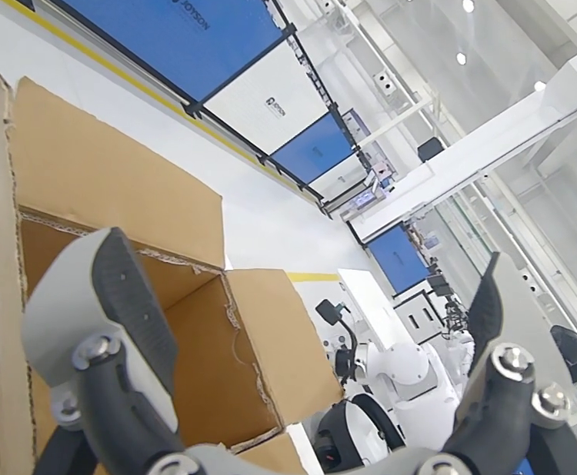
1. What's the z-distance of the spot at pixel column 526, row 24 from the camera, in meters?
about 7.163 meters
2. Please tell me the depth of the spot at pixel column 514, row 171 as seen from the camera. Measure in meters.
about 8.572 meters
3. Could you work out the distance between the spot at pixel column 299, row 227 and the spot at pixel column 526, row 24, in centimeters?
about 703.7 centimeters
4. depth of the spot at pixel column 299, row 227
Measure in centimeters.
about 445.8 centimeters
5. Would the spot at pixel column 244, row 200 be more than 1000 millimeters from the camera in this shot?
yes
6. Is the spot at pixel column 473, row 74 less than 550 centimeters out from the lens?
no
